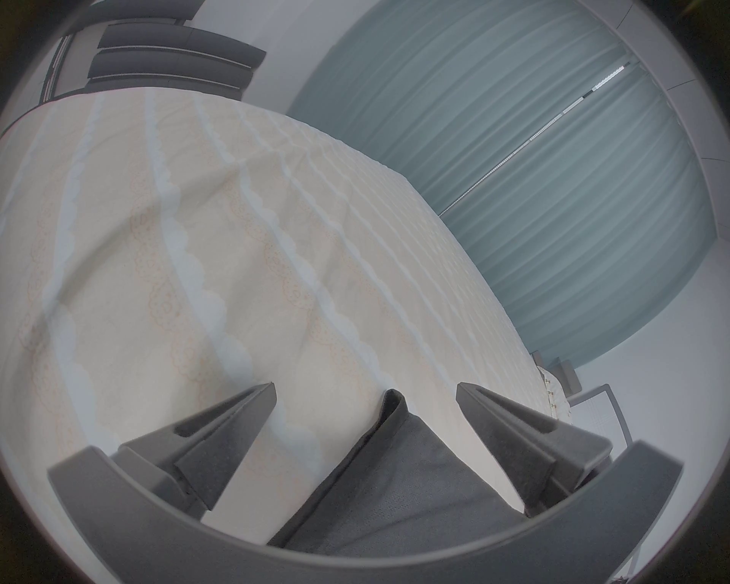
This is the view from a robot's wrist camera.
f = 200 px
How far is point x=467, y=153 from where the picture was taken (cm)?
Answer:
approximately 98.3 centimeters
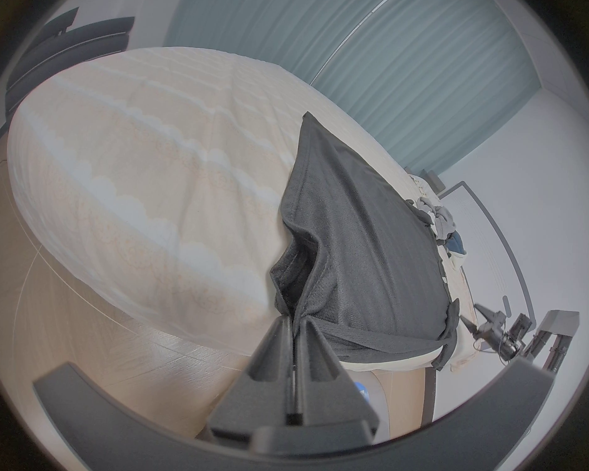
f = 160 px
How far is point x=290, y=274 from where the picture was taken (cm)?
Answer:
approximately 10.9 centimeters
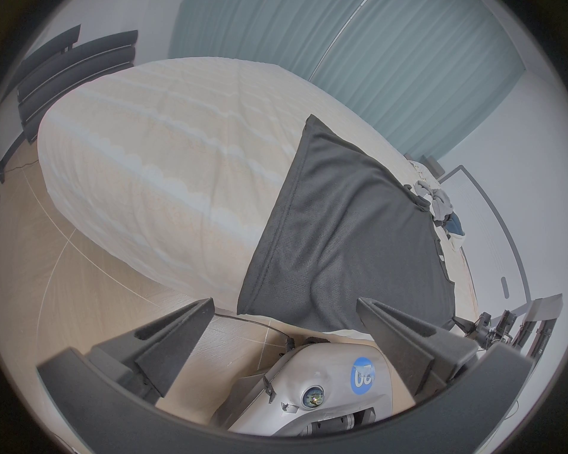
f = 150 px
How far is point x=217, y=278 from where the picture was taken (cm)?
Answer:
approximately 14.0 centimeters
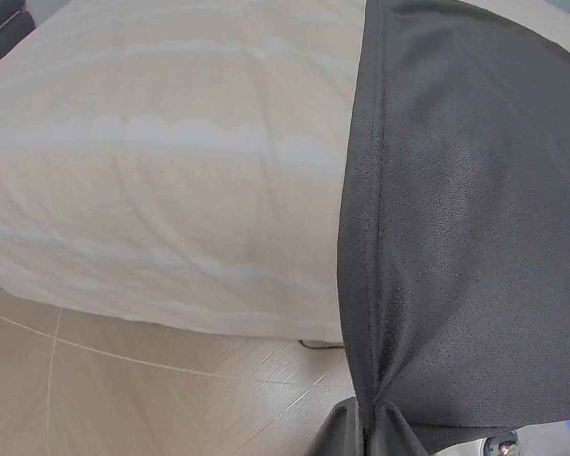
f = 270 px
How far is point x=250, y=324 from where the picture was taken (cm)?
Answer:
approximately 21.7 centimeters
